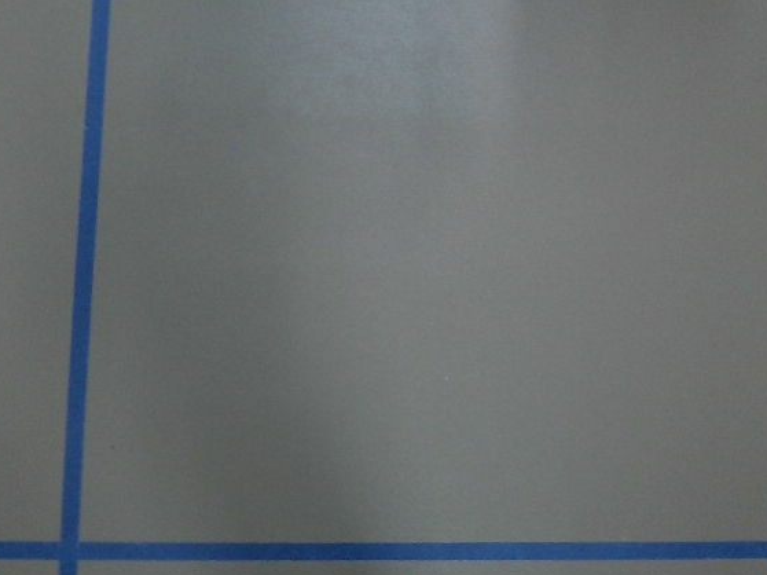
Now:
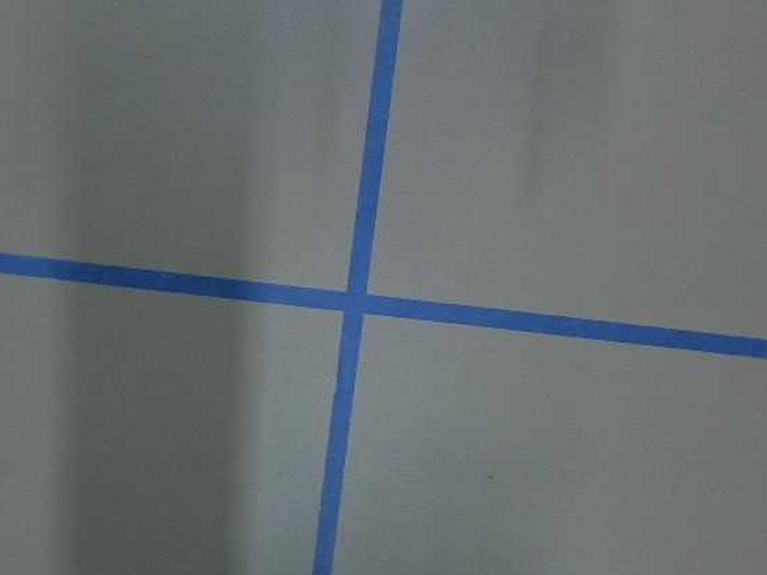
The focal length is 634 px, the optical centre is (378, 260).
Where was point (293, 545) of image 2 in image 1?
out of view
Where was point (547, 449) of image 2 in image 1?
out of view
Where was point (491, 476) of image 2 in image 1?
out of view
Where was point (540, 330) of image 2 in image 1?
out of view
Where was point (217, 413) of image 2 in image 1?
out of view
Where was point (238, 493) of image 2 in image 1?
out of view
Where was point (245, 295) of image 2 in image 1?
[702, 552]
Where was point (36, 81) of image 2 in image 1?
[519, 393]
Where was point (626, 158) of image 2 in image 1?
out of view
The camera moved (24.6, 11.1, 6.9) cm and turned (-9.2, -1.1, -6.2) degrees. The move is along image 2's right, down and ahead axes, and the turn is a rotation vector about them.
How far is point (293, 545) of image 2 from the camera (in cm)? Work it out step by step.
In image 1: out of view, so can't triangulate
Depth ≈ 33.6 cm
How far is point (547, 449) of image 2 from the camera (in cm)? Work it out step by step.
In image 1: out of view, so can't triangulate
Depth ≈ 33.3 cm
